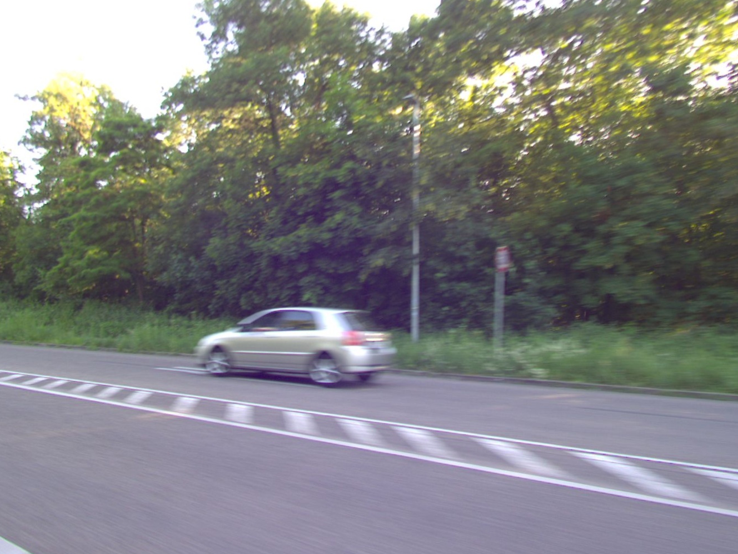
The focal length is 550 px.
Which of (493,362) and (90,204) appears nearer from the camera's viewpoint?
(493,362)

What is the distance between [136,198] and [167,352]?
13.4 meters

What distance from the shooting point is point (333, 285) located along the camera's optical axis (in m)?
21.8

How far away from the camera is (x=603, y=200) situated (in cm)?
1809

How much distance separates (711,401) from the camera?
10.1 m

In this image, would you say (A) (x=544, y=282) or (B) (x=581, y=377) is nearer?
(B) (x=581, y=377)

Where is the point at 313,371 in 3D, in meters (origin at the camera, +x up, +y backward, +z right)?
(-1.68, -10.04, -1.02)

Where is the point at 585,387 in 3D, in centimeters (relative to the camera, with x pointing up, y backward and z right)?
(-217, -1165, 435)

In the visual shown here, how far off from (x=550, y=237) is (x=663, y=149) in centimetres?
408

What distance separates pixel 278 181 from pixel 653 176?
1578 cm

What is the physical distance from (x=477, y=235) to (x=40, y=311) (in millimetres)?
26893

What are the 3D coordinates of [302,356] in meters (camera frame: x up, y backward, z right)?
(-1.42, -10.16, -1.25)

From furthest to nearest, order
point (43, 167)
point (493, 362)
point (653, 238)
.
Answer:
point (43, 167), point (653, 238), point (493, 362)

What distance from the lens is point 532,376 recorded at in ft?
41.0

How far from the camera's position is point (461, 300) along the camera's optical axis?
19978mm

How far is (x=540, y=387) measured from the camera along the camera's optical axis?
37.7 feet

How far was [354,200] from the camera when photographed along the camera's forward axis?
65.9 ft

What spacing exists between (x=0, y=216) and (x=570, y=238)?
139ft

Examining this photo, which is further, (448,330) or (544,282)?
(544,282)

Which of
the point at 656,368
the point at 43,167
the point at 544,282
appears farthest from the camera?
the point at 43,167

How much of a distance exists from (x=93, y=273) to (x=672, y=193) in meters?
25.0

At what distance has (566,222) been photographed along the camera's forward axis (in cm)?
1886

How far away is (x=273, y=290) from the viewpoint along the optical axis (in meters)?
22.7
